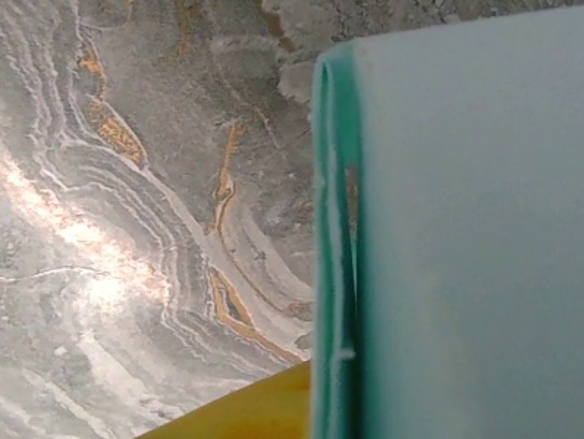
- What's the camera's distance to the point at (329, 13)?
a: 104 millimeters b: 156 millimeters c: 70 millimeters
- a
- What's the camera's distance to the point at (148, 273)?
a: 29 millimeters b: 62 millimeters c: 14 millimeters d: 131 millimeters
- d
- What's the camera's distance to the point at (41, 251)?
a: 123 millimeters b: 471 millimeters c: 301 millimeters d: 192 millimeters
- a
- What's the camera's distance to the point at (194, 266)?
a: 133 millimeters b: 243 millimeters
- a
